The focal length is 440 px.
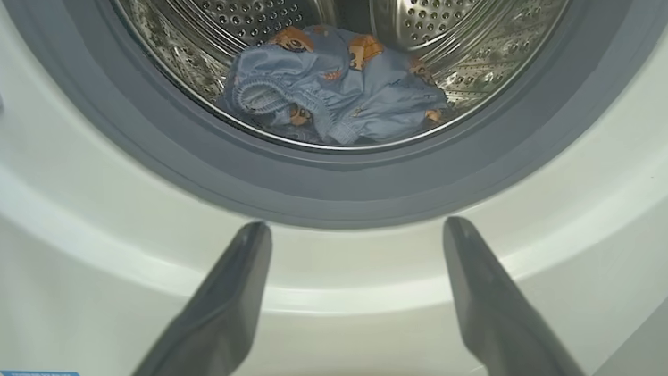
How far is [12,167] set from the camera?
0.256 metres

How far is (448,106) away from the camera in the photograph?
1.141 ft

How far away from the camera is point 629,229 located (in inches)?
11.93

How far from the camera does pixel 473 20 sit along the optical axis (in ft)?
1.800

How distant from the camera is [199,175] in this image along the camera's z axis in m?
0.275

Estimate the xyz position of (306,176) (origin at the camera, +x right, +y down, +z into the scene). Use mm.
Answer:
(-19, -8, 310)

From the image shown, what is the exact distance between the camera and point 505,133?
0.937 ft

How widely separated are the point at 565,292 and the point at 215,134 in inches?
11.96

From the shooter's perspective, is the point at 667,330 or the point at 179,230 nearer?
the point at 179,230

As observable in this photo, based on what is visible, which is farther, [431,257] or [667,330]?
[667,330]

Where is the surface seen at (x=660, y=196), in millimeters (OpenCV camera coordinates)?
(223, 6, 281)

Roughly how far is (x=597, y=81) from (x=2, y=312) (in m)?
0.417

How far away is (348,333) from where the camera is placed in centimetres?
37.4

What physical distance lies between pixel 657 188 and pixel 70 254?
38.4cm

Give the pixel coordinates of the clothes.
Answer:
(334,84)

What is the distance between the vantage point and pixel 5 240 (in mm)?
271

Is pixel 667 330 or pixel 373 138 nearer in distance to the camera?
pixel 373 138

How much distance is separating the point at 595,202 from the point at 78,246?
346mm
